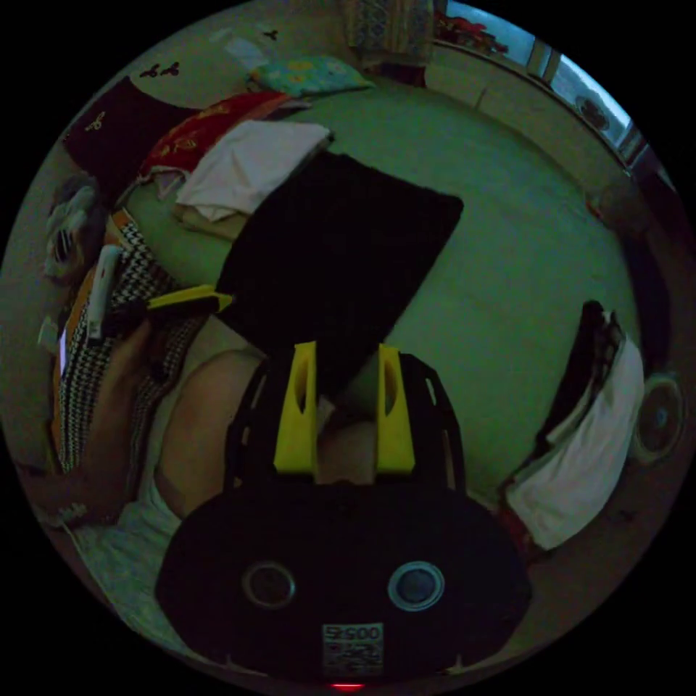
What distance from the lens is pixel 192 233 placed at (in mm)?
314

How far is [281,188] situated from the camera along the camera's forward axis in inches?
11.66

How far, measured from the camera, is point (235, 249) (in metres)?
0.301

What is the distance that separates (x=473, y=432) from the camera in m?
0.280

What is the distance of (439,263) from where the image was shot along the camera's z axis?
1.046ft
